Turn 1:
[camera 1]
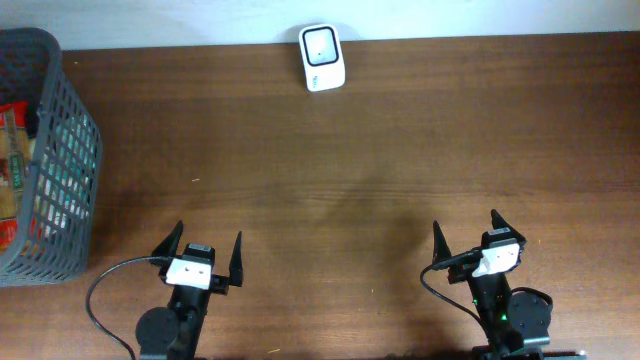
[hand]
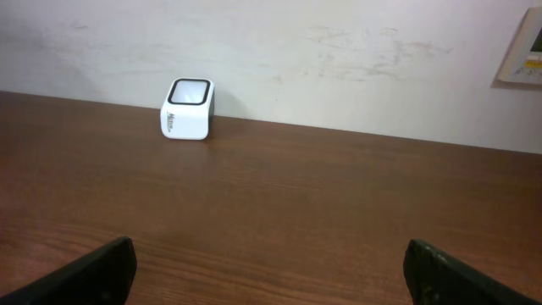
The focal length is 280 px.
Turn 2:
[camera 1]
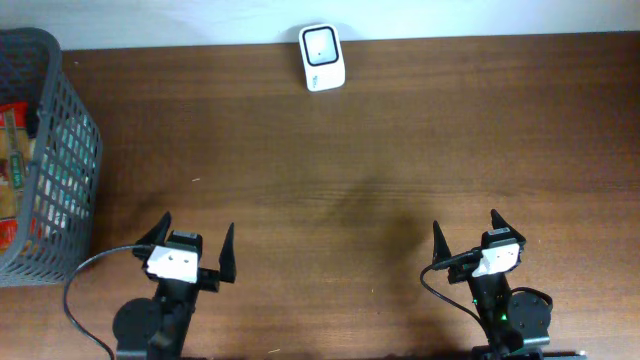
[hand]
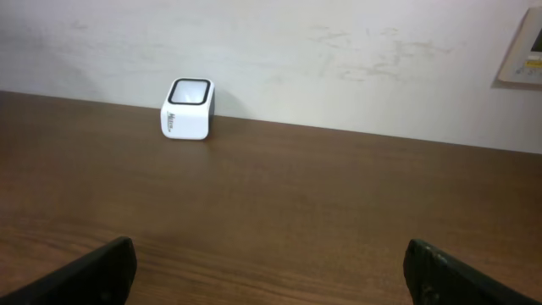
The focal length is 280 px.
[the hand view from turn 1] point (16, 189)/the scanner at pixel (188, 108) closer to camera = point (16, 189)
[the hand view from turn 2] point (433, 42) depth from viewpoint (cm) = 52.1
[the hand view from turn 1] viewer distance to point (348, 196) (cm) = 41.4
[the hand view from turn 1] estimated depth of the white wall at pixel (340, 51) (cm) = 55.5
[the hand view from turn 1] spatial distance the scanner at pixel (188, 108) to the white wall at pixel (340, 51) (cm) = 32.3
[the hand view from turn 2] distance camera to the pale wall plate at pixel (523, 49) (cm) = 49.4
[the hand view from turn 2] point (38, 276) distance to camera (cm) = 26.9
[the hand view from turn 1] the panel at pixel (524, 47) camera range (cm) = 49.3
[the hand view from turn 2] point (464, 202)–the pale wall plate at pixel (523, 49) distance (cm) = 31.8
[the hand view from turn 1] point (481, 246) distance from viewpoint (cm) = 34.0
